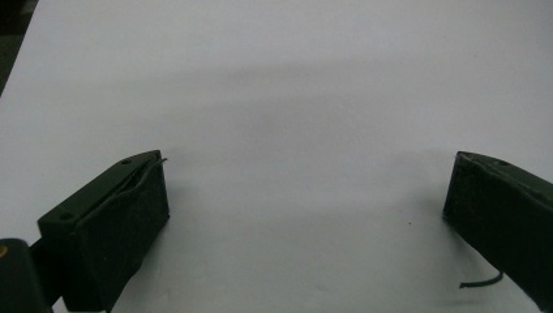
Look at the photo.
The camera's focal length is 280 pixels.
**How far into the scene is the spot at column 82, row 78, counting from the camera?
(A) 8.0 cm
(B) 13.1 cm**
(B)

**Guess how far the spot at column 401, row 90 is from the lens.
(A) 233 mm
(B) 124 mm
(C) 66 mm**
(B)

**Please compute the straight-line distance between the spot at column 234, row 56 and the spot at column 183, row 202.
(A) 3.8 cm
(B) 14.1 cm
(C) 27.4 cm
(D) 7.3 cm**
(D)

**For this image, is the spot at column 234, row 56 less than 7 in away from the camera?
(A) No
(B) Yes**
(B)

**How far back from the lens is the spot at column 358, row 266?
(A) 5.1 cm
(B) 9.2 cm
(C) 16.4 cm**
(B)

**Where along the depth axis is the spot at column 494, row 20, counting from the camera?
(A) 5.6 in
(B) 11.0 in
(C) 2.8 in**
(A)

